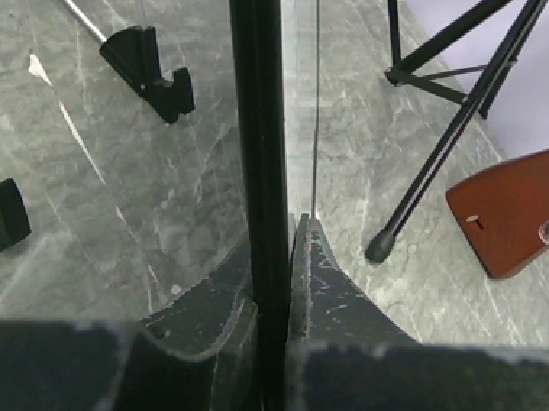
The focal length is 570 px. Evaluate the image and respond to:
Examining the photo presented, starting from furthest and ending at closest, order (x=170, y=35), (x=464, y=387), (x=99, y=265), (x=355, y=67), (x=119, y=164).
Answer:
(x=355, y=67) > (x=170, y=35) > (x=119, y=164) > (x=99, y=265) > (x=464, y=387)

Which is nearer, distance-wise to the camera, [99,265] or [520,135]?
[99,265]

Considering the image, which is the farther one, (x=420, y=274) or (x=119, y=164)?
(x=420, y=274)

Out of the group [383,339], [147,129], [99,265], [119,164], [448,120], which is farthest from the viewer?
[448,120]

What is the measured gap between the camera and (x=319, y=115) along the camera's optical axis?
0.53m

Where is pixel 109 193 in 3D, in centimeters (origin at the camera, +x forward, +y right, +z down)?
(34.9, -9.9, -0.8)

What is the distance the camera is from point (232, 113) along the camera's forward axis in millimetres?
452

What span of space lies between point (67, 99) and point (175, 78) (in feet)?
0.23

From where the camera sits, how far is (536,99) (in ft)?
2.53

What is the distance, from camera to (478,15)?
547 millimetres

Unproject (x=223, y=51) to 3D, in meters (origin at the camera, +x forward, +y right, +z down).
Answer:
(0.482, -0.043, -0.133)

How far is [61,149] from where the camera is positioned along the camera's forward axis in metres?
0.34

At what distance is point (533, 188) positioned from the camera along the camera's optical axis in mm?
542

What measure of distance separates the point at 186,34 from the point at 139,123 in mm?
113

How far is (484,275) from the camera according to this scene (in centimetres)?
58.1

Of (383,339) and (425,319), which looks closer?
(383,339)

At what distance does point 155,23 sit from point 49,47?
10.0 centimetres

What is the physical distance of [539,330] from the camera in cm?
60.3

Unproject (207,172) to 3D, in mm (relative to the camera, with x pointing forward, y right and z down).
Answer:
(406, -47, -24)

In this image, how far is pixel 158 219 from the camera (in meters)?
0.36

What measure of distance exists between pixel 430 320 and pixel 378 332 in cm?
43.4

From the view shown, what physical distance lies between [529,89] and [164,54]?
0.56m

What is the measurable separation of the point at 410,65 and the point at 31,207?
1.530 feet
